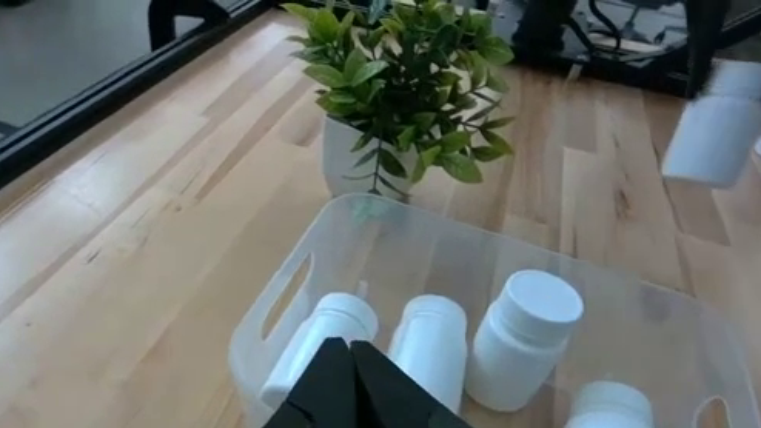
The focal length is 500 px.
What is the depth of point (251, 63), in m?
0.565
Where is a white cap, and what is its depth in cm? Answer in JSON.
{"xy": [536, 308], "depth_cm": 23.3}
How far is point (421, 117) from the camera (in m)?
0.324
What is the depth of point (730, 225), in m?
0.416
